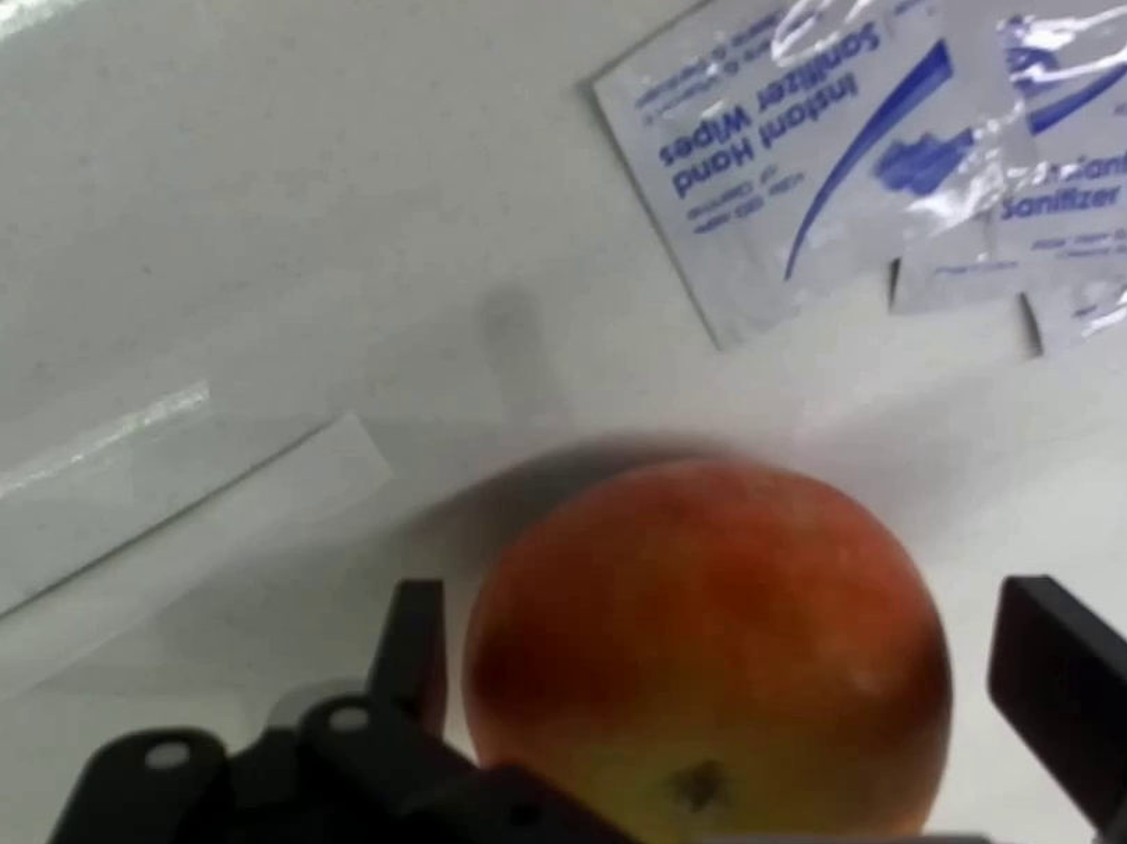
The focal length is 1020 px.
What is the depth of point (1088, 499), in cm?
20.3
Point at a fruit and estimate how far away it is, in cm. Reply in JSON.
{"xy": [706, 669], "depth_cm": 13.2}
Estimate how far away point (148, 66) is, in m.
0.13
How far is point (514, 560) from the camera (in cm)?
15.5
